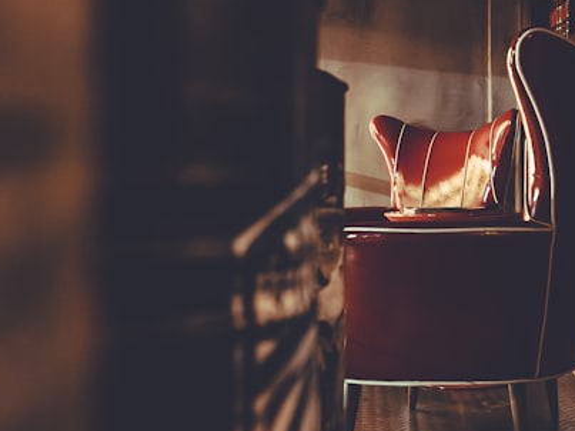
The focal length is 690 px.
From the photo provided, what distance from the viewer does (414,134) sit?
351cm

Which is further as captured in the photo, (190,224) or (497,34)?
(497,34)

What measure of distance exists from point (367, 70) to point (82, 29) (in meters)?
4.18

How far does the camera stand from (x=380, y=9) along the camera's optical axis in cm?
458

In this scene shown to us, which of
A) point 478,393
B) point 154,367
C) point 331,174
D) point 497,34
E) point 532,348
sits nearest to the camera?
point 154,367

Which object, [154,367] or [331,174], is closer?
[154,367]

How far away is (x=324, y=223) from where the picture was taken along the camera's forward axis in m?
1.05

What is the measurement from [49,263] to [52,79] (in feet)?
0.62

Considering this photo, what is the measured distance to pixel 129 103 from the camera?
54 cm

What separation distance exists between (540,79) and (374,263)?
637 millimetres

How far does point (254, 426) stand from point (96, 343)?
6.1 inches

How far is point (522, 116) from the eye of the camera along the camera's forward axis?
1803 millimetres

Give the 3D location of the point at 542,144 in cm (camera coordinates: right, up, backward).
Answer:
(67, 18, -176)

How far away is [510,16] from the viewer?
4.45 m

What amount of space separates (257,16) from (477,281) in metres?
1.32

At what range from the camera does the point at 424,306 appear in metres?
1.80

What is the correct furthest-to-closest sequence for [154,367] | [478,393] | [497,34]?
[497,34] → [478,393] → [154,367]

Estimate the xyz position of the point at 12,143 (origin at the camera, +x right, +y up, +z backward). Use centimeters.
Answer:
(-26, 7, -67)

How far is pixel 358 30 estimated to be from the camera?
4.59m

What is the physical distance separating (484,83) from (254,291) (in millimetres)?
4218

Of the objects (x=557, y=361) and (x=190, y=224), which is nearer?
(x=190, y=224)

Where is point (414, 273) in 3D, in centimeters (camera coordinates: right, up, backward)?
(34, -15, -180)

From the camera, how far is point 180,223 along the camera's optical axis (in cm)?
56
